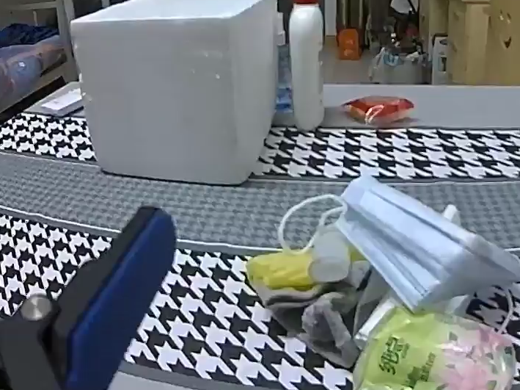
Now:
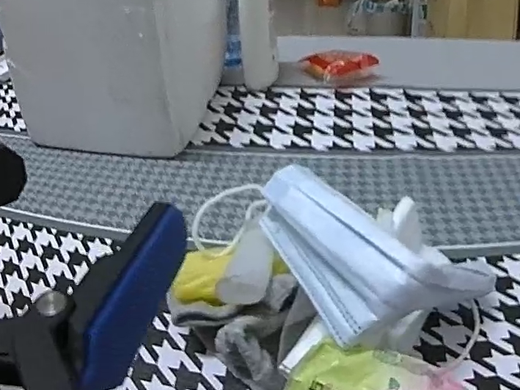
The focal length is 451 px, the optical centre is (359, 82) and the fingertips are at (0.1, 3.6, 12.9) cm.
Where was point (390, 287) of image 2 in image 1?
[451, 257]
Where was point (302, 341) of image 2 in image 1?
[374, 315]
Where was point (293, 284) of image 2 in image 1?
[368, 268]
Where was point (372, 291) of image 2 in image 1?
[437, 261]
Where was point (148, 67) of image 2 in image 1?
[222, 105]
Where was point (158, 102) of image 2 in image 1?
[230, 136]
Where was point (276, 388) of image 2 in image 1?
[352, 355]
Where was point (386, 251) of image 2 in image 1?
[446, 231]
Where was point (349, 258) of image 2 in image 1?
[418, 239]
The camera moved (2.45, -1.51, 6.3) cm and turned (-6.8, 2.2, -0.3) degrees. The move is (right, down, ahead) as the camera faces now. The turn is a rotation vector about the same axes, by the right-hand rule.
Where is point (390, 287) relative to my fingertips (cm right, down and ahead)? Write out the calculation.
Same point in image 1: (451, 257)
Lens distortion: large, but it mostly cancels out here
With the camera's turn undone = (451, 257) rotated by (6.8, -2.2, 0.3) degrees = (429, 197)
Parallax in y = 197 - 287 = -90 px
Pixels from centre = 197 - 82 = 115 px
Depth = (focal length * move down - pixels from centre * move ahead) / parallax = (451 * (-1.51) - 115 * 6.3) / (-90) = (-681.01 - 724.5) / (-90) = -1405.51 / (-90) = 15.6 cm
Right of the camera: about 1.2 cm
Down from the camera: about 7.6 cm
From the fingertips = (right, down, depth) - fingertips = (1.2, 7.6, 15.6) - (0.1, 3.6, 12.9) = (1.1, 4.0, 2.7) cm
If I closed now, would that point be between the fingertips? no
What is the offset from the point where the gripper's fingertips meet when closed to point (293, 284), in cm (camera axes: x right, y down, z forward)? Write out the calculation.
Same point in image 1: (368, 268)
Lens distortion: large, but it mostly cancels out here
With the camera's turn undone = (368, 268) rotated by (6.8, -2.2, 0.3) degrees = (350, 208)
Parallax in y = 208 - 284 = -76 px
Pixels from centre = 208 - 82 = 126 px
Depth = (focal length * move down - pixels from centre * move ahead) / parallax = (451 * (-1.51) - 126 * 6.3) / (-76) = (-681.01 - 793.8) / (-76) = -1474.81 / (-76) = 19.4 cm
Right of the camera: about -3.1 cm
Down from the camera: about 9.5 cm
From the fingertips = (right, down, depth) - fingertips = (-3.1, 9.5, 19.4) - (0.1, 3.6, 12.9) = (-3.2, 5.9, 6.5) cm
If I closed now, would that point be between the fingertips? no
